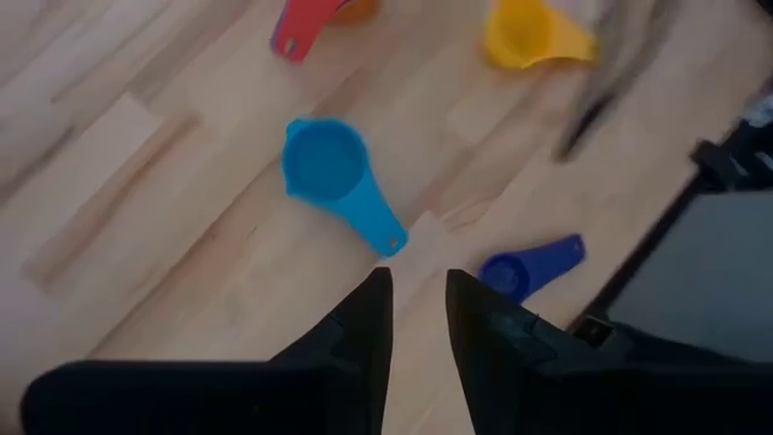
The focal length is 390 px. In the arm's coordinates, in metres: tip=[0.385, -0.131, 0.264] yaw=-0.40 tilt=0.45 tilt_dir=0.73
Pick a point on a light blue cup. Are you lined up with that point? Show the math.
Light blue cup: at (331, 169)
Where the gripper would land: (344, 256)
Offset right in the picture ≈ -0.014 m
Offset up in the picture ≈ 0.078 m
Picture right, in the arm's axes = (cos(yaw), sin(yaw)) = (cos(-0.40), sin(-0.40)) = (0.921, -0.389)
Picture up, in the arm's axes = (-sin(yaw), cos(yaw)) = (0.389, 0.921)
Move = offset right × picture right + offset up × picture up = -0.014 × (0.921, -0.389) + 0.078 × (0.389, 0.921) = (0.017, 0.077) m
New position = tip + move = (0.385, -0.131) + (0.017, 0.077) = (0.402, -0.054) m
Length of the move = √(0.017² + 0.077²) = 0.079 m
Lined up (within 0.02 m)? 0.079 ≥ 0.02, so no
